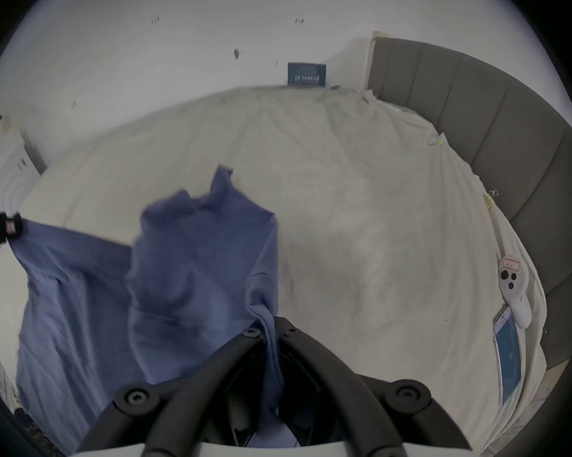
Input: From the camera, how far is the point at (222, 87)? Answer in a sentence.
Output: Looking through the camera, the point at (222, 87) is about 686mm away.
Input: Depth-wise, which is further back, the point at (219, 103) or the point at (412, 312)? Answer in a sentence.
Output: Between the point at (219, 103) and the point at (412, 312), the greater distance from the camera belongs to the point at (219, 103).
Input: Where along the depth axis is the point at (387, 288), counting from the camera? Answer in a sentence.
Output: The point at (387, 288) appears at a camera distance of 169mm.
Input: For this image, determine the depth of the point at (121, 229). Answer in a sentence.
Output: The point at (121, 229) has a depth from the camera of 207mm.
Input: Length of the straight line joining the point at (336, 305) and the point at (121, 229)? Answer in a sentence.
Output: Measured in 3D, the distance from the point at (336, 305) to the point at (121, 229) is 301mm.
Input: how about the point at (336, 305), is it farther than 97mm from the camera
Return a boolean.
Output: true
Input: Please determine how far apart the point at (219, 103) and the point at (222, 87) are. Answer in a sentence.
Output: The 3D distance between the point at (219, 103) and the point at (222, 87) comes to 310mm.
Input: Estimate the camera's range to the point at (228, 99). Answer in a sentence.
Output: The depth at the point at (228, 99) is 532mm.
